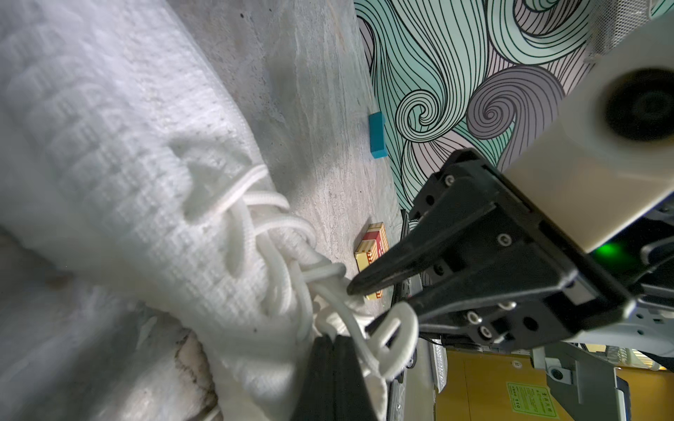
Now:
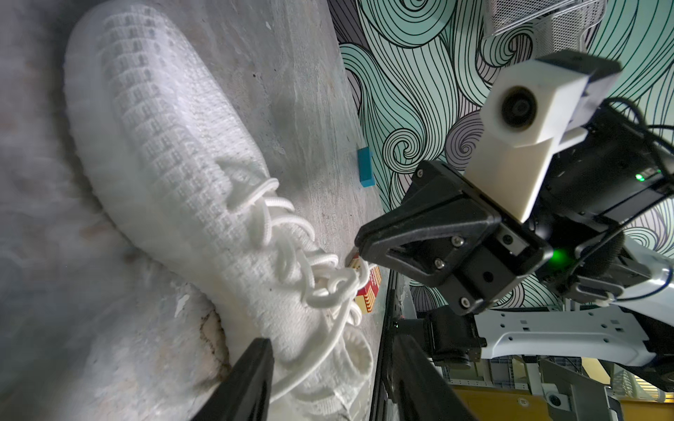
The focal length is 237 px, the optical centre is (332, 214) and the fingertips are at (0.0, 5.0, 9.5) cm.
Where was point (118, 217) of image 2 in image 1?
[19, 230]
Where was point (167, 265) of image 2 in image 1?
[113, 290]
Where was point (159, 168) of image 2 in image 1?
[63, 157]
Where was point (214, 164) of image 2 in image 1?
[161, 147]
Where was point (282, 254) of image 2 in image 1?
[271, 279]
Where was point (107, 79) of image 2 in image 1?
out of view
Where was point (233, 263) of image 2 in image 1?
[198, 300]
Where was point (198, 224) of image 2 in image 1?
[139, 245]
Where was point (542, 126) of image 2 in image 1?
out of view
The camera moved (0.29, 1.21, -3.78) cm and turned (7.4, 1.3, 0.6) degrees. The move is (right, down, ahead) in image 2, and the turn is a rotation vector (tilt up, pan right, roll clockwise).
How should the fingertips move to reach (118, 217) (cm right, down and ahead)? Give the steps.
In image 1: (19, 230)
Lens distortion: small
With the camera's turn undone = (19, 230) rotated by (-7.4, -1.3, -0.6) degrees = (-2, 266)
Disparity in x = -2 - 118 = -120 px
Pixels from centre = -2 - 332 = -334 px
Depth = (focal length · move right - pixels from centre · move ahead) / disparity = (237 · 0.29 - (-334) · (-3.78)) / (-120) = (68.73 - 1262.52) / (-120) = -1193.79 / (-120) = 9.9 cm
Right of the camera = (x - centre x) · depth / focal length = (118 - 332) · 9.9 / 237 = -8.9 cm
Down from the camera = (y - centre y) · depth / focal length = (217 - 214) · 9.9 / 237 = 0.1 cm
Offset = (right, down, depth) - fingertips = (-8.9, 0.1, 9.9) - (0.0, 5.0, 9.5) = (-8.9, -4.9, 0.4) cm
Would the fingertips close on that exact spot? no
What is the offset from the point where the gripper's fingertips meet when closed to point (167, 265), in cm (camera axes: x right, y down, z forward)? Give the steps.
In image 1: (113, 290)
Lens distortion: small
With the camera's turn undone = (113, 290) rotated by (-7.4, -1.3, -0.6) degrees = (92, 330)
Disparity in x = 92 - 167 = -75 px
Pixels from centre = 92 - 332 = -240 px
Depth = (focal length · move right - pixels from centre · move ahead) / disparity = (237 · 0.29 - (-240) · (-3.78)) / (-75) = (68.73 - 907.2) / (-75) = -838.47 / (-75) = 11.2 cm
Right of the camera ≈ -7.8 cm
Down from the camera ≈ 2.2 cm
Offset = (right, down, depth) - fingertips = (-7.8, 2.2, 11.2) - (0.0, 5.0, 9.5) = (-7.8, -2.8, 1.7) cm
Would the fingertips close on that exact spot? no
